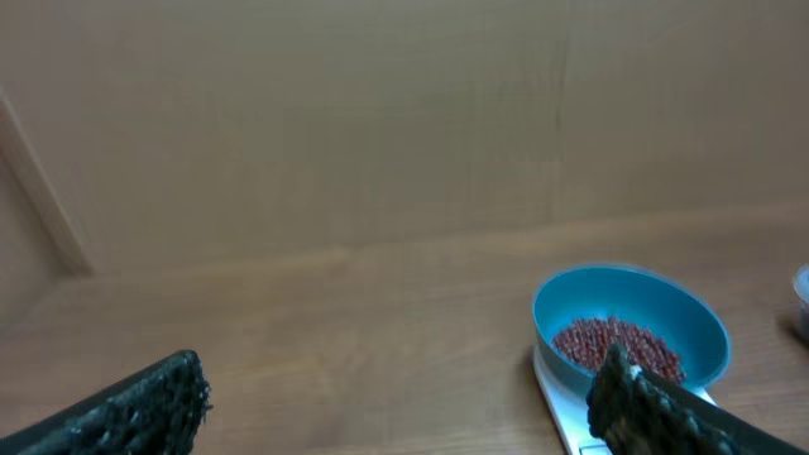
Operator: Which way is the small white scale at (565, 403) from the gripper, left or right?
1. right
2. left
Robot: 1
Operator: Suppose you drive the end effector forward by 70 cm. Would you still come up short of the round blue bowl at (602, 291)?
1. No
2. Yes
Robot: 1
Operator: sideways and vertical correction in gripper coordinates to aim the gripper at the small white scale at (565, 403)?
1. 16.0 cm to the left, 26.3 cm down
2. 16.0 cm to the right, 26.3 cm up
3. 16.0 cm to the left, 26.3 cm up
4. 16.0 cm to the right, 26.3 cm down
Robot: 4
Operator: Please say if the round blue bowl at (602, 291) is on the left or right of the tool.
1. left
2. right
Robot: 2
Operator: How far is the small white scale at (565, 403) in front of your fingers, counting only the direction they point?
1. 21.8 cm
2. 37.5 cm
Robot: 1
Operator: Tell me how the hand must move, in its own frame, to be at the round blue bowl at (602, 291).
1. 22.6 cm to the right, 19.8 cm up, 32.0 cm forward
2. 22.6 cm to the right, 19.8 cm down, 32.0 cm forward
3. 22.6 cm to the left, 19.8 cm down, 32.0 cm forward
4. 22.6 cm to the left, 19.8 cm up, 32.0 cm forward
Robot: 2
